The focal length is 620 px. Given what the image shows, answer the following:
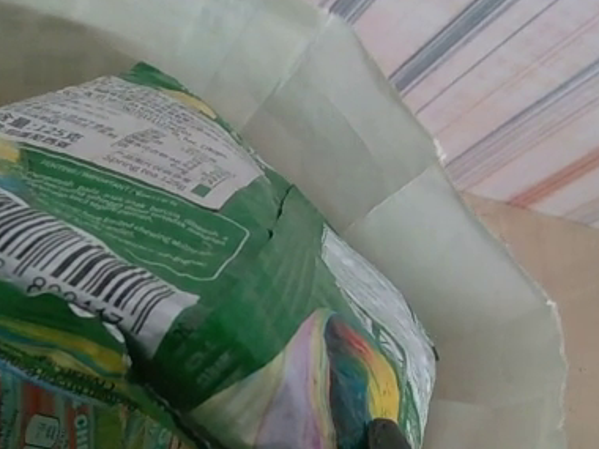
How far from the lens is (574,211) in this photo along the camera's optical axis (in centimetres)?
72.2

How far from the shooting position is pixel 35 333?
70 millimetres

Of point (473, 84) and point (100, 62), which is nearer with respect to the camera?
point (100, 62)

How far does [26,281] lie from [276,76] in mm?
153

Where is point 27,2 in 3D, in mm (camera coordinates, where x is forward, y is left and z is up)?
(180, 78, 64)

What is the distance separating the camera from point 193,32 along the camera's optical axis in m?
0.20

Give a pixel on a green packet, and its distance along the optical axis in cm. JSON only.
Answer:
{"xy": [131, 233], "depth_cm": 8.7}

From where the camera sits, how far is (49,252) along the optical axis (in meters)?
0.07

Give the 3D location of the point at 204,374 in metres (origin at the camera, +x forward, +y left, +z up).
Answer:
(0.073, 0.011, -0.018)

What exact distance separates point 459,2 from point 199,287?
0.38m

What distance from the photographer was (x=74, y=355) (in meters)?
0.07

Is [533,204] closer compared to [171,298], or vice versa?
[171,298]

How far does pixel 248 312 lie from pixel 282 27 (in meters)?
0.14

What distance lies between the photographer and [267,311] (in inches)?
3.37

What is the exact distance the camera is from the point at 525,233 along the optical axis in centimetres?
67.4

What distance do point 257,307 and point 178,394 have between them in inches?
0.69

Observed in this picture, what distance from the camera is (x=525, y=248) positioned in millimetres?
664

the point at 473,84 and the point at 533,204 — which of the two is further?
the point at 533,204
